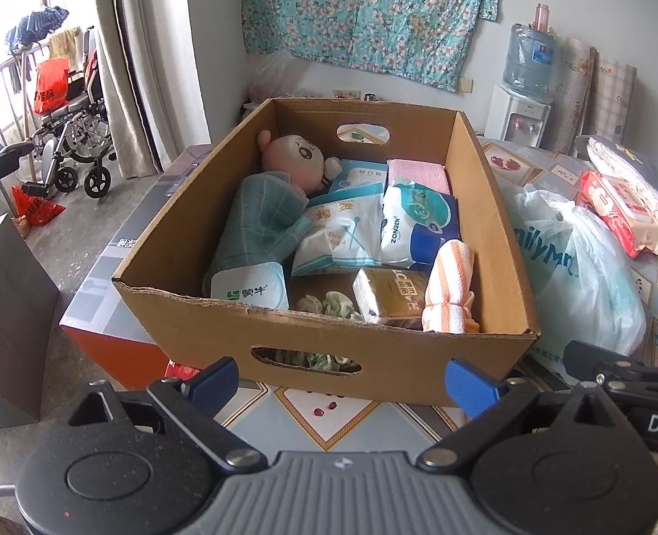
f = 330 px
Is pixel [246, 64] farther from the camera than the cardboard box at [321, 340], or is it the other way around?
Farther: pixel [246, 64]
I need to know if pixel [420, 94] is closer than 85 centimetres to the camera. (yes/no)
no
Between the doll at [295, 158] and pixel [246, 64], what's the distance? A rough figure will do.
That's roughly 168 centimetres.
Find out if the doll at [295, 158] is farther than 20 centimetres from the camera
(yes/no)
yes
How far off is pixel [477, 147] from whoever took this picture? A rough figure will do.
It's 34 centimetres away.
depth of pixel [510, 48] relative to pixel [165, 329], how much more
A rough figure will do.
102 centimetres.
